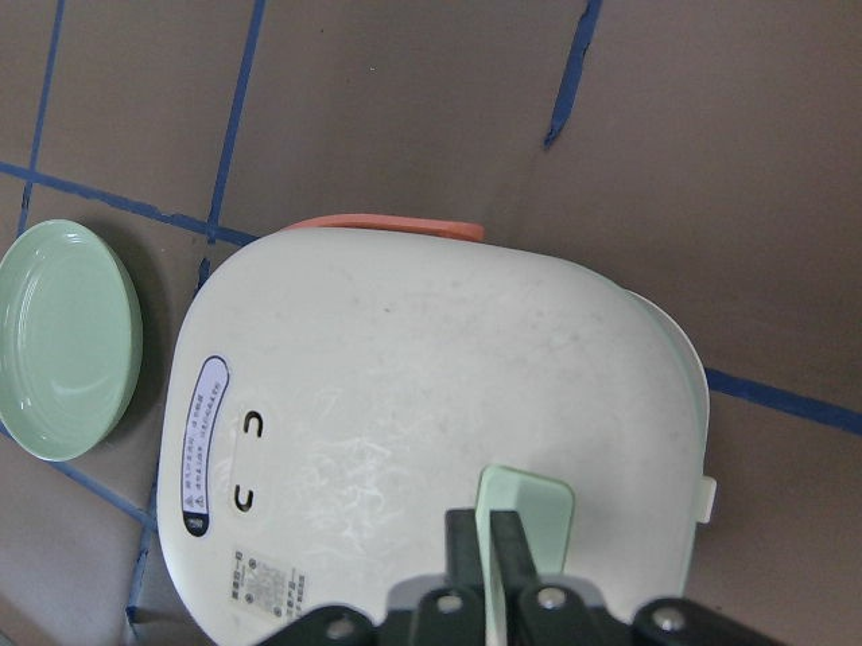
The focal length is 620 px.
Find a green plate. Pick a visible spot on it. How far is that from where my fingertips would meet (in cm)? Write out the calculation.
Where the fingertips would meet: at (481, 553), depth ~ 16.0 cm
Green plate: at (70, 312), depth ~ 53.0 cm
Ahead = object depth - fingertip depth = 53.0 - 16.0 = 37.0 cm
Right of the fingertips ~ -32.5 cm
Down from the fingertips ~ -6.5 cm
Distance = sqrt(ahead**2 + right**2 + down**2) = sqrt(37.0**2 + (-32.5)**2 + (-6.5)**2) = 49.7 cm
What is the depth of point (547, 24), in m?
0.350
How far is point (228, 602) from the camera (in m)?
0.210
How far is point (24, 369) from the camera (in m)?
0.556
